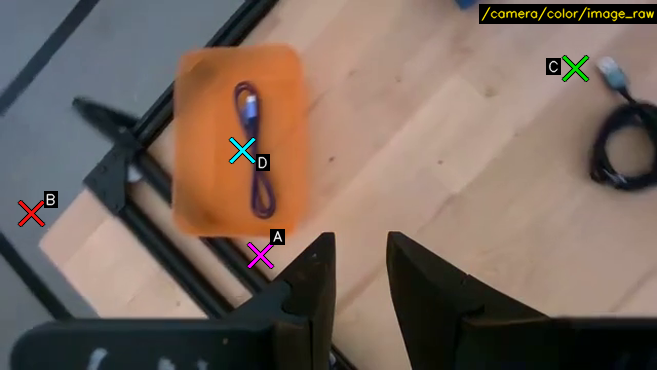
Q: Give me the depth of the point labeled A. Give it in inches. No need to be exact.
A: 15
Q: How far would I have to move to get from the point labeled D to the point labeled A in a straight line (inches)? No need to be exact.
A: 5
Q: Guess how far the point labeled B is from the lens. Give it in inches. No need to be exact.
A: 53
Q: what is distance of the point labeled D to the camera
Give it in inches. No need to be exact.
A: 15
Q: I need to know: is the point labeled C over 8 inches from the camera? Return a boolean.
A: true
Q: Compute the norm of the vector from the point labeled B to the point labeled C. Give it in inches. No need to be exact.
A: 71
